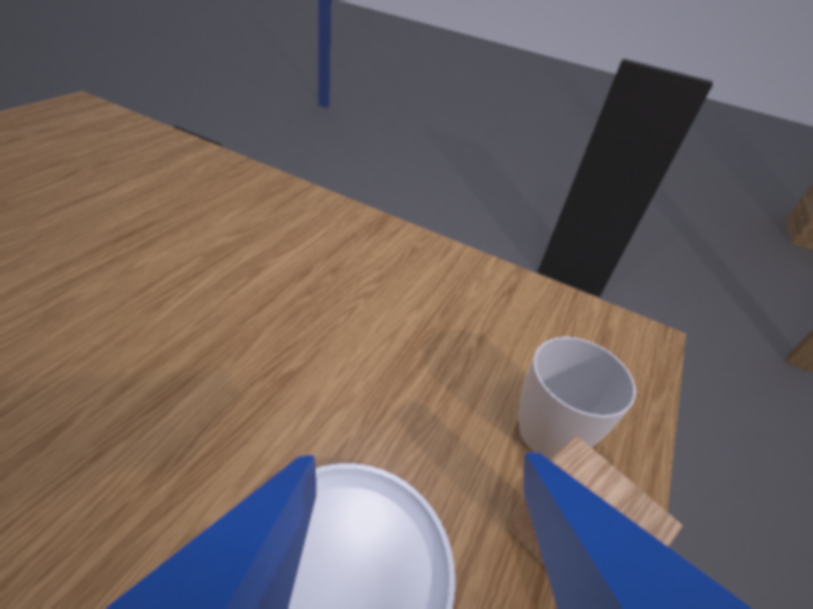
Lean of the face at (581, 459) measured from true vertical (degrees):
90
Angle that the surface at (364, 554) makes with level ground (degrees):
0
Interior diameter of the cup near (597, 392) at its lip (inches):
2.7
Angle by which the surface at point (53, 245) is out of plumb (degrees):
90
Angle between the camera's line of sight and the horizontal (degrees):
42
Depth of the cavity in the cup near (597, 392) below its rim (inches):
2.7
